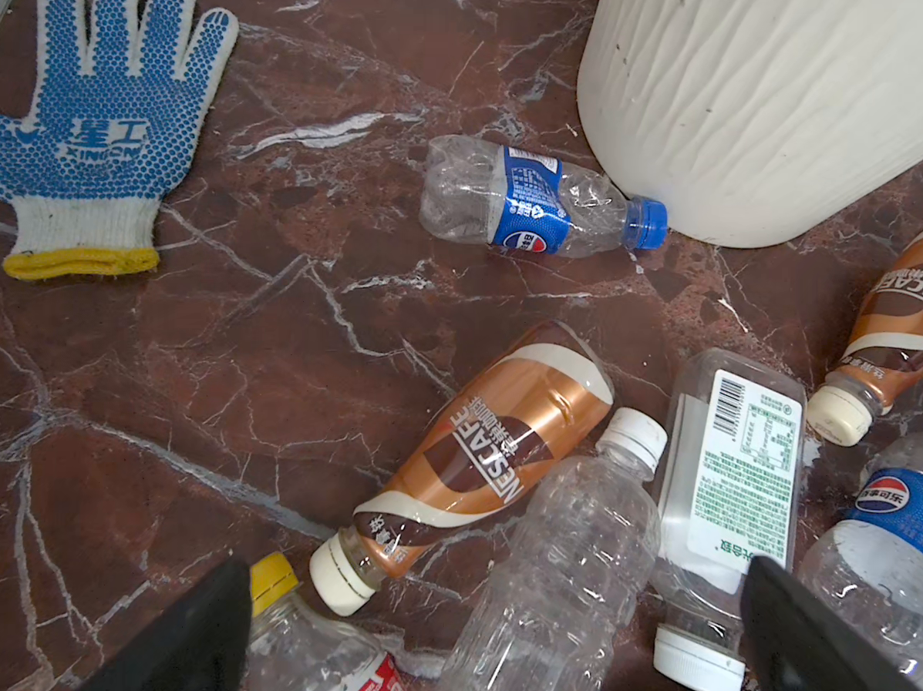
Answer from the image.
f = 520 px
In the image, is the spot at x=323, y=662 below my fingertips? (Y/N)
Y
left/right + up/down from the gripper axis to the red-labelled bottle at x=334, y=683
left: 2.4 inches, down: 5.1 inches
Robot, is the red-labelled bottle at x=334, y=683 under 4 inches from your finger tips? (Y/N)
N
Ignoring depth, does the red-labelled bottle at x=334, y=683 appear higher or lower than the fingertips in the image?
lower
